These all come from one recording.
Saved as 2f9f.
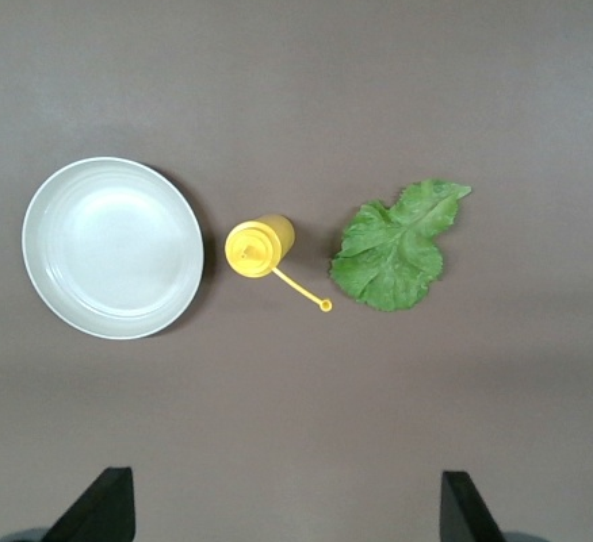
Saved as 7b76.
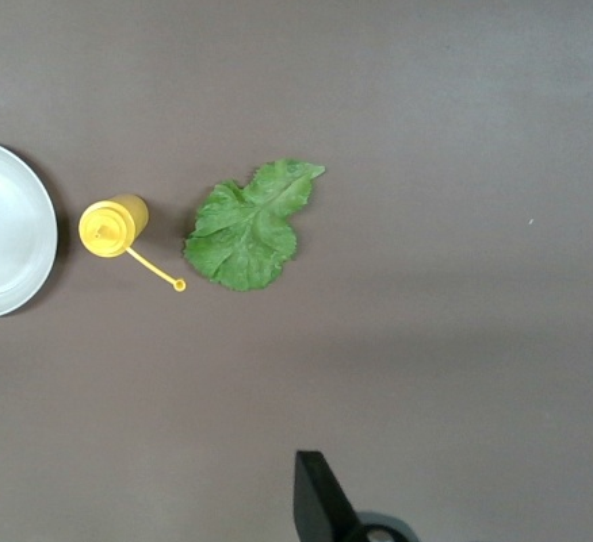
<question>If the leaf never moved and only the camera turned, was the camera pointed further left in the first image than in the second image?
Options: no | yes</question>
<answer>yes</answer>
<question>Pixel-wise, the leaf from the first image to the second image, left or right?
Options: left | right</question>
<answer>left</answer>
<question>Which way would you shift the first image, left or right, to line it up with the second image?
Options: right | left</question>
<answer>left</answer>
